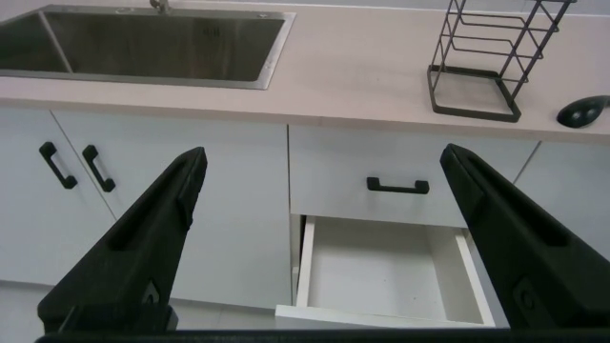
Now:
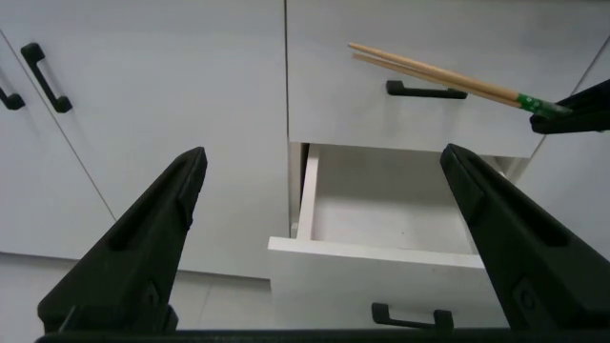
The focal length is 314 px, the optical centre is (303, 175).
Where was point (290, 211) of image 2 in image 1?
[291, 258]
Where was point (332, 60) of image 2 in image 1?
[324, 164]
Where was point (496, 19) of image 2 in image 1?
[448, 143]
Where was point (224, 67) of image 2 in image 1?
[240, 165]
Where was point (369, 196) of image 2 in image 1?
[358, 245]
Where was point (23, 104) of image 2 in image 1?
[76, 183]
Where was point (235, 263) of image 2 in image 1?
[244, 297]
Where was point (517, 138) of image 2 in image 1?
hidden
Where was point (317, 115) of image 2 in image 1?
[313, 198]
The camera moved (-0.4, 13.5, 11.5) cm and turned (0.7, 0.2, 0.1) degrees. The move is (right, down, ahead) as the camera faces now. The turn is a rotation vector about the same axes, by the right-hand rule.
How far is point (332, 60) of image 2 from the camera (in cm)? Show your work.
Match in image 1: (324, 164)
Lens distortion: small
With the camera's turn undone = (324, 164) rotated by (-0.7, -0.2, -0.1) degrees = (323, 168)
Disparity in y = 168 - 60 = 108 px
Pixels from centre = 168 - 175 = -7 px
Depth = (focal length · move down - pixels from centre · move ahead) / disparity = (314 · 13.5 - (-7) · 11.5) / 108 = (4239 - (-80.5)) / 108 = 4319.5 / 108 = 40.0 cm
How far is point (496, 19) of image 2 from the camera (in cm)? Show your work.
Match in image 1: (448, 143)
Lens distortion: small
With the camera's turn undone = (448, 143) rotated by (-0.7, -0.2, -0.1) degrees = (446, 147)
Disparity in y = 147 - 19 = 128 px
Pixels from centre = 147 - 175 = -28 px
Depth = (focal length · move down - pixels from centre · move ahead) / disparity = (314 · 13.5 - (-28) · 11.5) / 128 = (4239 - (-322)) / 128 = 4561 / 128 = 35.6 cm
